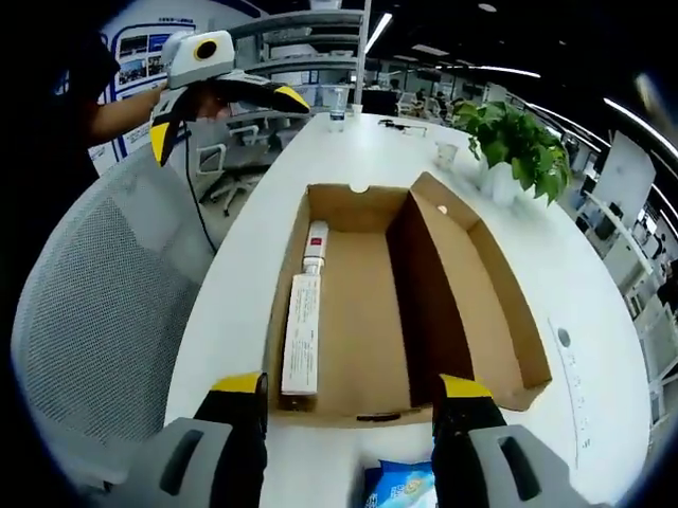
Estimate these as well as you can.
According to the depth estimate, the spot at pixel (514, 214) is 19.4 inches from the camera.
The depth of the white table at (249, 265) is 12.2 inches.
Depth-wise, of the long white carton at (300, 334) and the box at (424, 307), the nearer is the long white carton.
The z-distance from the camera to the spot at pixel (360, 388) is 8.2 inches.
